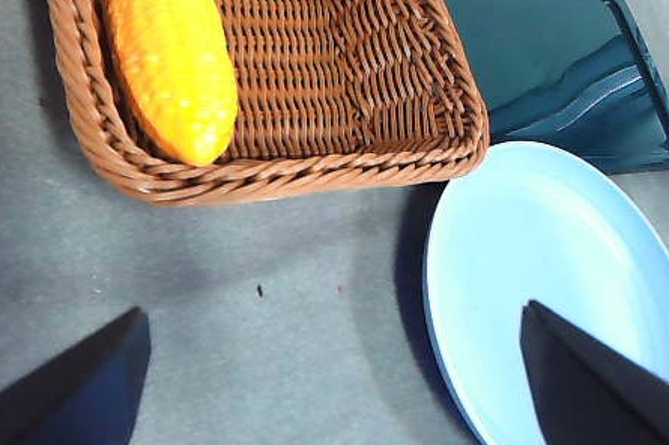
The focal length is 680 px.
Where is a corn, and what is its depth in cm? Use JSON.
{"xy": [164, 23], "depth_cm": 26.3}
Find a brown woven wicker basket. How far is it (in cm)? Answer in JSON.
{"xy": [358, 89], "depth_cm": 37.7}
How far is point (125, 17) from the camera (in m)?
0.264
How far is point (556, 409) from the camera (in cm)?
10.5
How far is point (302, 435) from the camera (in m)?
0.292
